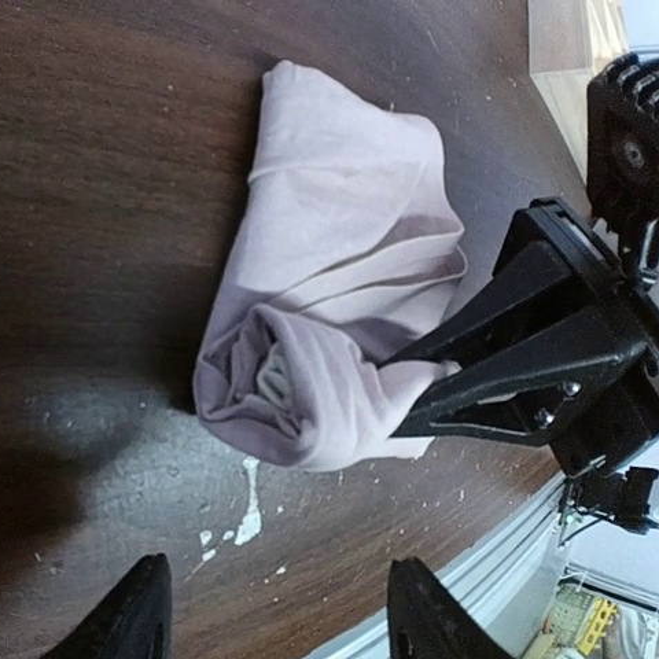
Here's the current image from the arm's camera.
Input: is the cloth near 345,267 more right than the gripper fingers
Output: yes
Input: Along the approach axis only, how far from the fingertips to the cloth near 345,267? Reply in plain English.
Output: The cloth near 345,267: 7.3 cm.
